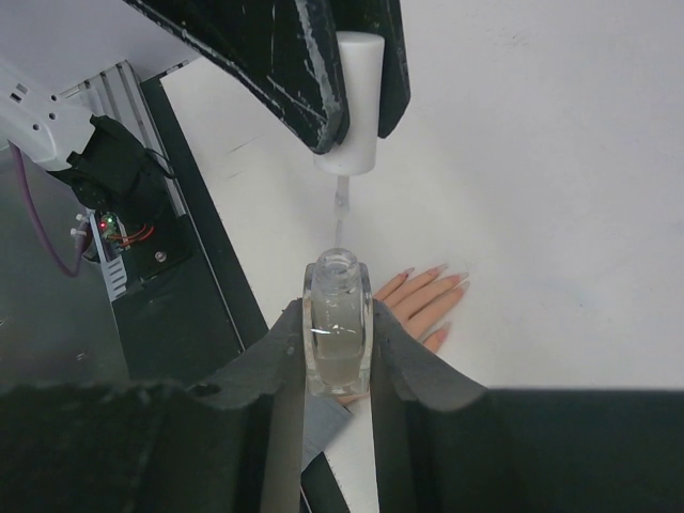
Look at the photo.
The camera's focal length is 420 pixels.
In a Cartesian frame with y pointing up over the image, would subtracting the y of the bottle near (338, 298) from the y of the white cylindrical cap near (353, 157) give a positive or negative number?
Positive.
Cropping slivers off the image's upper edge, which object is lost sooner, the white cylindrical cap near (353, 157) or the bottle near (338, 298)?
The white cylindrical cap.
